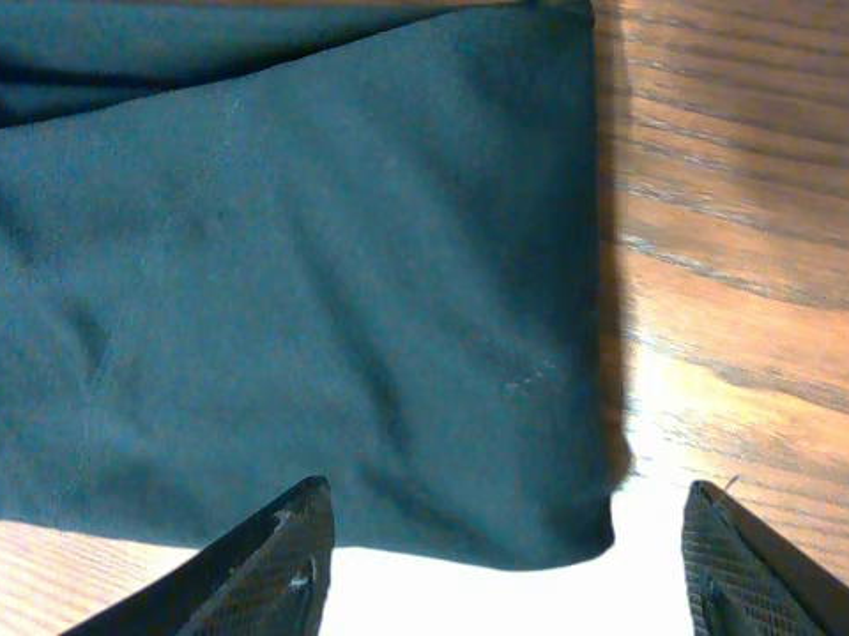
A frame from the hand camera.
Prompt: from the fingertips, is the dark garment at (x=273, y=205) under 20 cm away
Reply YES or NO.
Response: YES

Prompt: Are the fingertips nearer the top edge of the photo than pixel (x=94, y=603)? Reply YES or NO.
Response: YES

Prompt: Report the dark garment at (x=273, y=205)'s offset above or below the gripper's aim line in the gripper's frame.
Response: 2.8 cm up

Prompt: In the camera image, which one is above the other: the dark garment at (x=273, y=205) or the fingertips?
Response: the dark garment at (x=273, y=205)

